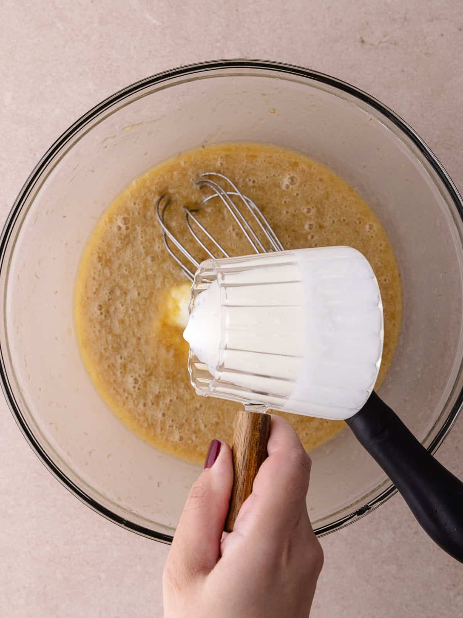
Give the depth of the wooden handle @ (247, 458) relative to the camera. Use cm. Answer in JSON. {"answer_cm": 34.6}
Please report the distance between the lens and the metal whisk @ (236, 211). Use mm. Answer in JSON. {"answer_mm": 432}
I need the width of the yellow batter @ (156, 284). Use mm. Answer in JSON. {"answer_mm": 189}
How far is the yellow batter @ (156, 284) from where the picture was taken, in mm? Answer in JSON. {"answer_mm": 436}
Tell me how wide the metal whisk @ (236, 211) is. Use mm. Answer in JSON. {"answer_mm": 62}
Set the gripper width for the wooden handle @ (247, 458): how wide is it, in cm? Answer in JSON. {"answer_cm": 1.5}
